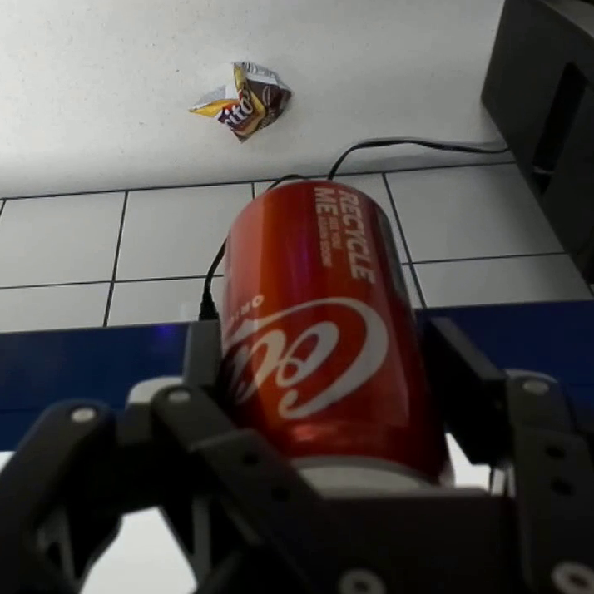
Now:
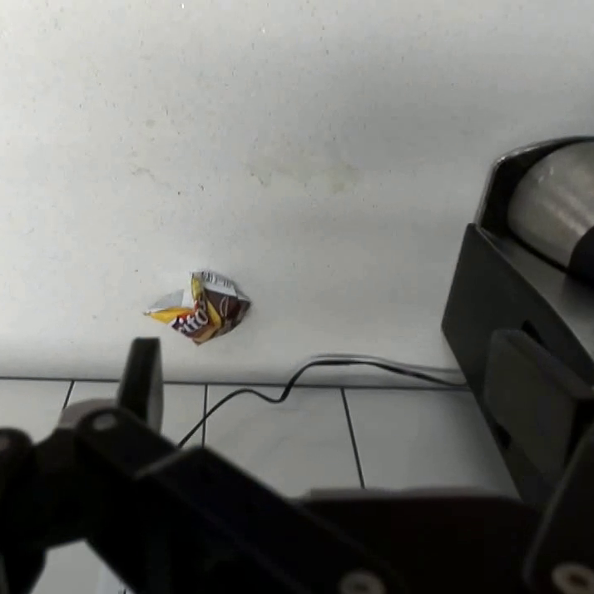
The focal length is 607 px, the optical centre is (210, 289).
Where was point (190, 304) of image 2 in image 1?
[233, 95]
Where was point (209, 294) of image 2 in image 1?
[251, 83]
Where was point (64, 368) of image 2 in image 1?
[117, 179]
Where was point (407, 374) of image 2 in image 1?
[446, 149]
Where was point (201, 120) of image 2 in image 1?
out of view
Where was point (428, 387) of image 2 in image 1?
[467, 163]
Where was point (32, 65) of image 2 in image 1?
out of view
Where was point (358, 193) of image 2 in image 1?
out of view
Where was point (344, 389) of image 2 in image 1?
[386, 174]
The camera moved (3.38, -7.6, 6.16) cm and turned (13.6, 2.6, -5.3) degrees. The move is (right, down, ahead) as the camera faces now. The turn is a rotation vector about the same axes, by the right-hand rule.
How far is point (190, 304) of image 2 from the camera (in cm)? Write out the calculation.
Match in image 1: (233, 95)
Lens distortion: small
Corrected for the turn = (233, 95) rotated by (-13.6, -2.6, 5.3) degrees = (215, 247)
Disparity in y = 247 - 304 = -57 px
Pixels from centre = 247 - 289 = -42 px
Depth = (focal length * move down - pixels from centre * move ahead) / disparity = (607 * (-7.6) - (-42) * 6.16) / (-57) = (-4613.2 - (-258.72)) / (-57) = -4354.48 / (-57) = 76.4 cm
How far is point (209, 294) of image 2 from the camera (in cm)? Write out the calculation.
Match in image 1: (251, 83)
Lens distortion: small
Corrected for the turn = (251, 83) rotated by (-13.6, -2.6, 5.3) degrees = (233, 238)
Disparity in y = 238 - 294 = -56 px
Pixels from centre = 238 - 289 = -51 px
Depth = (focal length * move down - pixels from centre * move ahead) / disparity = (607 * (-7.6) - (-51) * 6.16) / (-56) = (-4613.2 - (-314.16)) / (-56) = -4299.04 / (-56) = 76.8 cm
